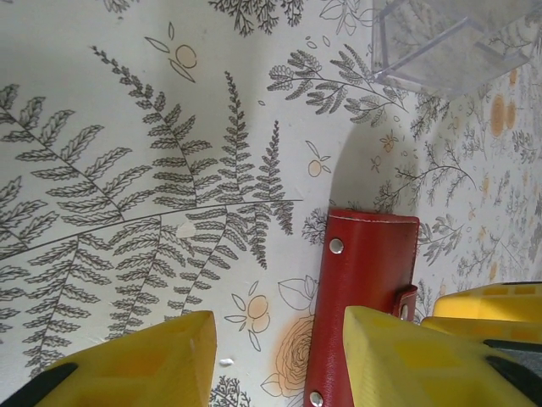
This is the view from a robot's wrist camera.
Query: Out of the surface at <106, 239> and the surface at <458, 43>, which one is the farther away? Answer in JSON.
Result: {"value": "surface at <458, 43>"}
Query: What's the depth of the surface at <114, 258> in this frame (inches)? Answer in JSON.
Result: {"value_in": 4.0}
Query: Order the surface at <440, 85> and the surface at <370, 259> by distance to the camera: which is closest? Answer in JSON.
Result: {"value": "surface at <370, 259>"}
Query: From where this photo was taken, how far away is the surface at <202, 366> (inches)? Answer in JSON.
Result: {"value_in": 3.1}
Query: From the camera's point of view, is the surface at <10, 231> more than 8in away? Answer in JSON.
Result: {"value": false}
